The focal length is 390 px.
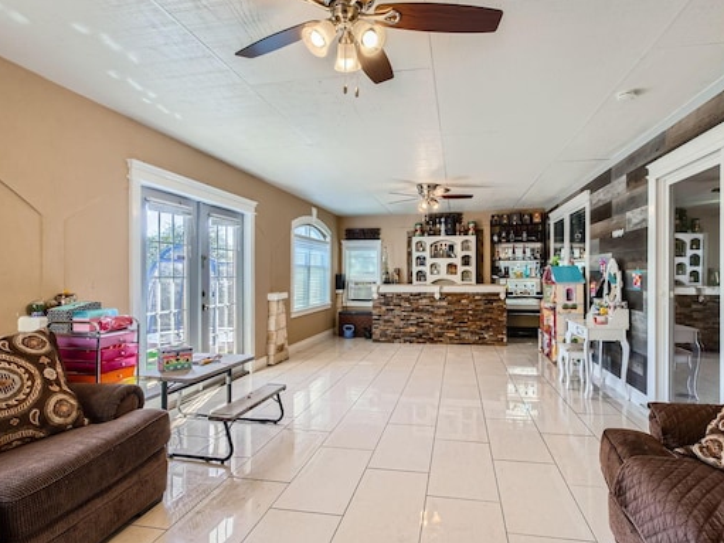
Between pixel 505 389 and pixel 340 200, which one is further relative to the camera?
pixel 340 200

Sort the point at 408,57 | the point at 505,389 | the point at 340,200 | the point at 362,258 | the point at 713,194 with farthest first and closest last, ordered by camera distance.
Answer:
the point at 362,258 > the point at 340,200 > the point at 505,389 > the point at 713,194 > the point at 408,57

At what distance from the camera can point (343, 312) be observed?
8401 mm

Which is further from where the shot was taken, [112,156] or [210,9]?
[112,156]

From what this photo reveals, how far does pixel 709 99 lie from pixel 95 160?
179 inches

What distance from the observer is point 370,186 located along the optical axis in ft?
19.1

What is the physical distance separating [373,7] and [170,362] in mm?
2650

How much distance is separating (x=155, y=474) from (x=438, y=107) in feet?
10.1

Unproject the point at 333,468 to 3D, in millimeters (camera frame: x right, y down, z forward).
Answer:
(-182, 1311, 2623)

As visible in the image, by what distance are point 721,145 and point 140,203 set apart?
178 inches

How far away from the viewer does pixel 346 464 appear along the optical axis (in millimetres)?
2678

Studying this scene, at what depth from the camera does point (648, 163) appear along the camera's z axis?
3.54m

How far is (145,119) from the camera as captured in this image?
3396 millimetres

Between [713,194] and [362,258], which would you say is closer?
[713,194]

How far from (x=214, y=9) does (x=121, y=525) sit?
2.62 meters

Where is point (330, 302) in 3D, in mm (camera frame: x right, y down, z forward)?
(-642, 661, 8367)

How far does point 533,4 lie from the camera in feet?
6.08

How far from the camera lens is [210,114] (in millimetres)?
3250

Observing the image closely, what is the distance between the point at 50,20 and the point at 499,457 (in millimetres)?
3728

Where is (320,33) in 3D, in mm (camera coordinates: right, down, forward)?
(-183, -1090, 1798)

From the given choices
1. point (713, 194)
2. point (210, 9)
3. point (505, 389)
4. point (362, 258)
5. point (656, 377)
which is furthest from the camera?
point (362, 258)

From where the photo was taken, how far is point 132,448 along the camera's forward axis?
2035mm

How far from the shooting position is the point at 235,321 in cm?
519
